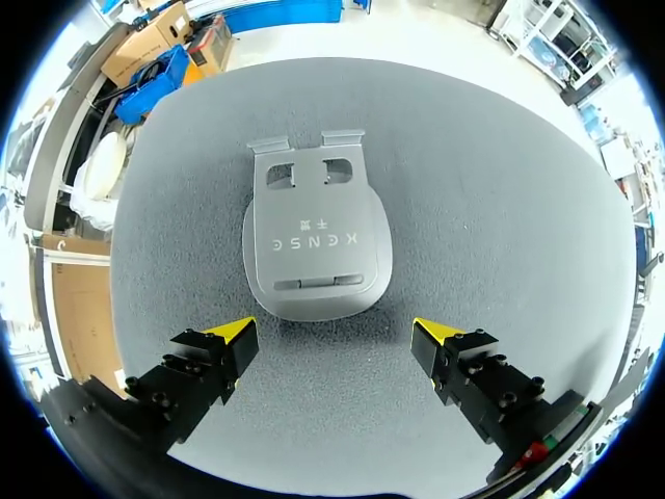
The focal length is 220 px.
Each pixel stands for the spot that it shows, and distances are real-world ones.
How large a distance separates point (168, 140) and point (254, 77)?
0.09 meters

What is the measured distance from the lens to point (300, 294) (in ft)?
0.33

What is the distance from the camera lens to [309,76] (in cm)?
13.2

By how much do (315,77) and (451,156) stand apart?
0.381 ft

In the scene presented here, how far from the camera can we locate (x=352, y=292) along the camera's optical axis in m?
0.10

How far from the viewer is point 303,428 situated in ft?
0.35

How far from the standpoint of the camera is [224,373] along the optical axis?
0.07 meters

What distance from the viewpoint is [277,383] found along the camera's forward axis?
0.11m

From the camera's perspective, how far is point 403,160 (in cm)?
12.6

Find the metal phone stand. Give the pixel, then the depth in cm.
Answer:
(312, 244), 10.3 cm

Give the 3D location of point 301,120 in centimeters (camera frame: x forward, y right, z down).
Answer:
(12.7, -2.2, -8.2)

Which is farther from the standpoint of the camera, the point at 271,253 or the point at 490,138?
the point at 490,138

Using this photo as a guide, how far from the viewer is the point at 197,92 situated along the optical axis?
130 mm

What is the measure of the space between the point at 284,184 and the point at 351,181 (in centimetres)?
3.5

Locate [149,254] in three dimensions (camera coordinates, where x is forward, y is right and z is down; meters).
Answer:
(0.116, -0.133, 0.007)

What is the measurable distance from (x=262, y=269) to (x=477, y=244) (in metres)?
0.13
